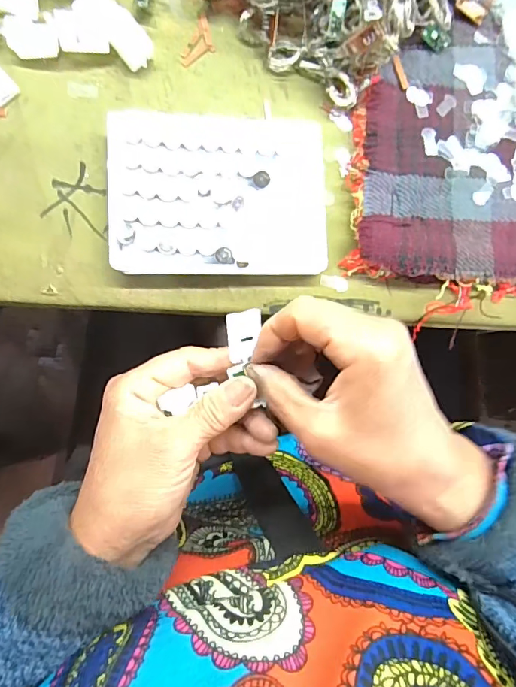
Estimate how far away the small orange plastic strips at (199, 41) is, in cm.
29.1
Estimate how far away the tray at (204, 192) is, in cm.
27.7
